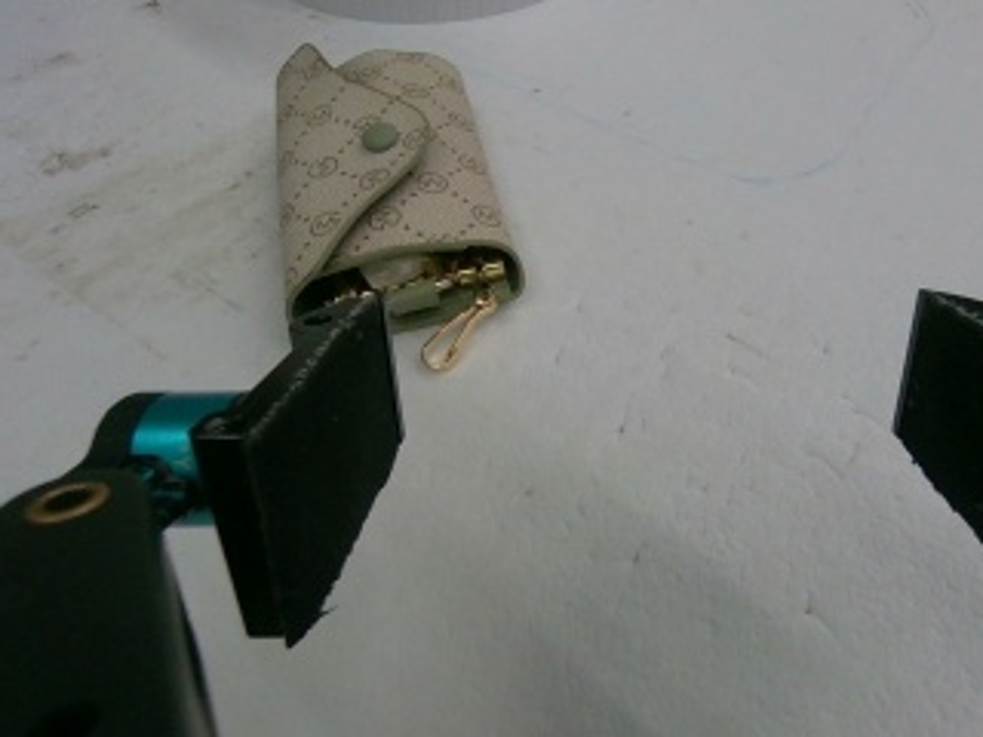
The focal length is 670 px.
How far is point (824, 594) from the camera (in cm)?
14.2
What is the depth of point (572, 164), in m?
0.231
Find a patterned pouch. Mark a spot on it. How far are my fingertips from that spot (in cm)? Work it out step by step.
Where the fingertips would meet: pixel (647, 419), depth: about 11.2 cm
Patterned pouch: pixel (394, 234), depth: about 17.0 cm
Forward = object depth - fingertip depth = 17.0 - 11.2 = 5.8 cm
Right of the fingertips: about -6.0 cm
Down from the fingertips: about -4.3 cm
Straight-line distance = sqrt(forward^2 + right^2 + down^2) = sqrt(5.8^2 + (-6.0)^2 + (-4.3)^2) = 9.4 cm
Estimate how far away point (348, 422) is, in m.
0.091
